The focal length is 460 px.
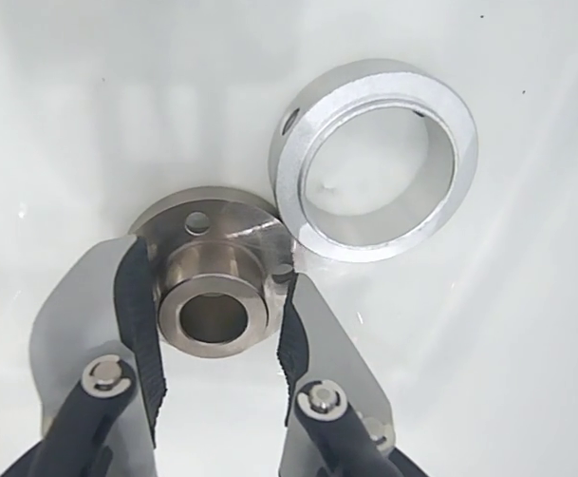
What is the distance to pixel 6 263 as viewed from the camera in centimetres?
12.6

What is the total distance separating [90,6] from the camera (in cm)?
9.9

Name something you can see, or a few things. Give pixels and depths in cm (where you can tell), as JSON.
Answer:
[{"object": "silver ring", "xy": [373, 156]}, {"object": "flanged metal bushing", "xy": [217, 312], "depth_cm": 12.6}, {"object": "white tray", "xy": [4, 18], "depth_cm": 9.6}]

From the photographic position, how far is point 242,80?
11.2 cm

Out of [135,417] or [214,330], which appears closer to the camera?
[135,417]

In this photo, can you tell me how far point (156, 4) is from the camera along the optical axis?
10.1 centimetres

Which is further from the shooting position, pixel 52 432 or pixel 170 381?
pixel 170 381

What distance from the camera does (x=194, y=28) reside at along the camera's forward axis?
10.5 cm

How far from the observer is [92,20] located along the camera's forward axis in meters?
0.100

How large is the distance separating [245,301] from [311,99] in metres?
0.052

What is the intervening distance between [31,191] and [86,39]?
0.140ft

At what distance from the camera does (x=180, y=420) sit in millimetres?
171

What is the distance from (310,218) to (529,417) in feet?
0.482

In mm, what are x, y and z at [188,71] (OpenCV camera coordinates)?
(-24, -39, 109)

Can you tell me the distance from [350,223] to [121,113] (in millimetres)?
67

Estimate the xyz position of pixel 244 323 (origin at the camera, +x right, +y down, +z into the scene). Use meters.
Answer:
(-0.012, 0.024, 0.126)

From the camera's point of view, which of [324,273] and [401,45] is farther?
[324,273]

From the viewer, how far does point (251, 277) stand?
4.73 inches
